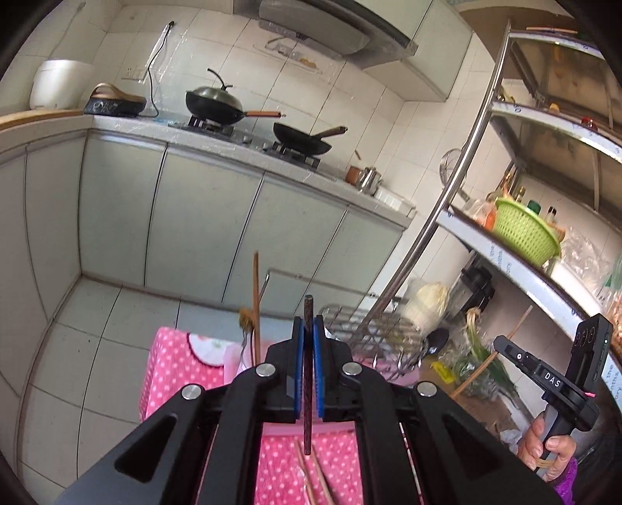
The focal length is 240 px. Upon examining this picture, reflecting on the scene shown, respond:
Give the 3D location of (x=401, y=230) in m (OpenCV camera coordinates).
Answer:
(0.487, -0.173, 1.190)

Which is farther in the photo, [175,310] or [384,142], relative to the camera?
[384,142]

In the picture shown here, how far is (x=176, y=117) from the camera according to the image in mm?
1014

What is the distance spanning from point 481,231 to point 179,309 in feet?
3.994

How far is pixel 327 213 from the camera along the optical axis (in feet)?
3.340

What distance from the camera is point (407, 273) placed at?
2.174 ft

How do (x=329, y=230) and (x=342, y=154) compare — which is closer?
(x=329, y=230)

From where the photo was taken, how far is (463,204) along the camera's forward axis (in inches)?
24.57

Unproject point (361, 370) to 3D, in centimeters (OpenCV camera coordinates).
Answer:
(1.9, 3.8, 7.8)

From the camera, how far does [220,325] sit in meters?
1.075

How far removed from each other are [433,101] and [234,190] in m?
1.288

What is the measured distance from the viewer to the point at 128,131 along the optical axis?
1.885ft

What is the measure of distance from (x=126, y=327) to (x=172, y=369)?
71.9 centimetres

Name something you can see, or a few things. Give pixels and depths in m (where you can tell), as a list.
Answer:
- pink cloth (175, 361): 0.330 m
- dark chopstick (308, 307)

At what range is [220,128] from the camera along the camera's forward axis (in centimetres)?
95.1

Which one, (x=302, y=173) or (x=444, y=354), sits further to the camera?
(x=302, y=173)

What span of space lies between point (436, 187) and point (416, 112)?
624 mm

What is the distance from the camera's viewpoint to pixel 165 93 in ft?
2.982
